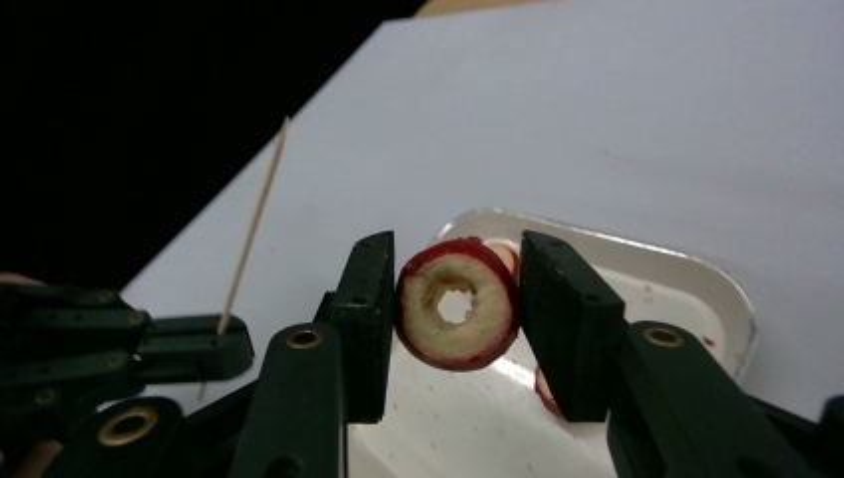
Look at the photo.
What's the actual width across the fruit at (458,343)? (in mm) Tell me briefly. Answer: From the image, the width of the fruit at (458,343) is estimated at 21 millimetres.
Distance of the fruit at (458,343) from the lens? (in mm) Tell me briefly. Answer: The fruit at (458,343) lies at roughly 80 millimetres from the camera.
